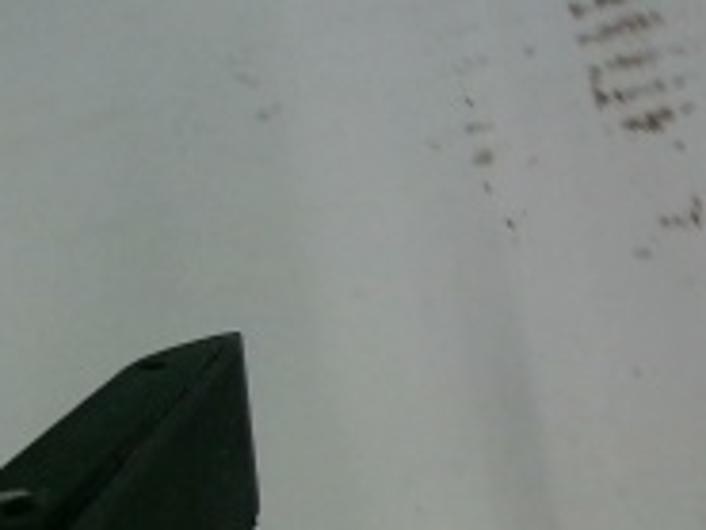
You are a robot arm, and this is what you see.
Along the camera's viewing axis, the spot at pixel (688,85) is 25.6 centimetres out.
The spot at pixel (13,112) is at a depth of 28.0 centimetres.
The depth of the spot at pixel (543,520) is 22.6 centimetres.
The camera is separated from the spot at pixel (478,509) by 22.9 centimetres.
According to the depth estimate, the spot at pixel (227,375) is 9.4 centimetres from the camera.
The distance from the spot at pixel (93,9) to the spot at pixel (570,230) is 16.5 centimetres.
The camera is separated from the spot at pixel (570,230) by 24.8 centimetres.
